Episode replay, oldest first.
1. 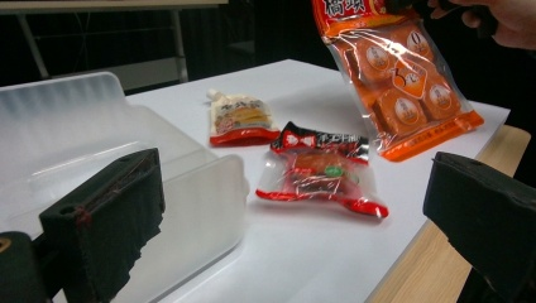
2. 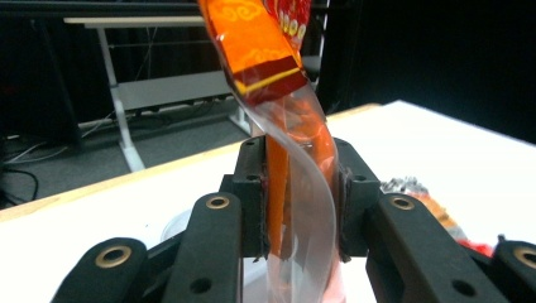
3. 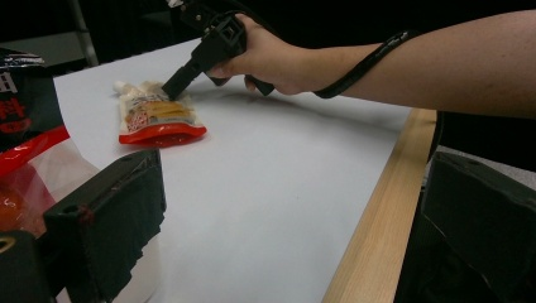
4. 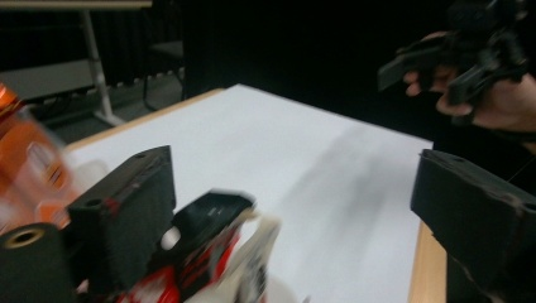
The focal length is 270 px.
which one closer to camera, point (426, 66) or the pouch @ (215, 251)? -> pouch @ (215, 251)
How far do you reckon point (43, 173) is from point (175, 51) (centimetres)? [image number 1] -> 185.8
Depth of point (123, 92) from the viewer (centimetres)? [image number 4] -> 219.8
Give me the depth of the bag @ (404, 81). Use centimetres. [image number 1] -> 35.9
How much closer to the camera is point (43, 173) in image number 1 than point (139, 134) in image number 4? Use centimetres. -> 21.1
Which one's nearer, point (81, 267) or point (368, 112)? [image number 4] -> point (81, 267)
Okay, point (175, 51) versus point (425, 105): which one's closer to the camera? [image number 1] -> point (425, 105)
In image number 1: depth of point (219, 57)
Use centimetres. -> 252.3
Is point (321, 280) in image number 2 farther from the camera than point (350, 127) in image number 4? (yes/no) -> no
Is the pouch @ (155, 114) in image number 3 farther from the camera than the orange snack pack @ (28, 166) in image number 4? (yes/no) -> yes
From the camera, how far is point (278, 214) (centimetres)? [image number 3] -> 23.0
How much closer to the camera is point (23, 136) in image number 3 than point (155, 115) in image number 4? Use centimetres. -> 47.9
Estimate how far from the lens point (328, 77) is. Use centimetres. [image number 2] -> 153.9
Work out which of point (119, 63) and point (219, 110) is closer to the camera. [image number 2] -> point (119, 63)
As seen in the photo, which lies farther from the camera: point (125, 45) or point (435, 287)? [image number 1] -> point (125, 45)
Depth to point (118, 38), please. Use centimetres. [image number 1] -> 168.7
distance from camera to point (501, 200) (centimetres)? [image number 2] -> 34.7
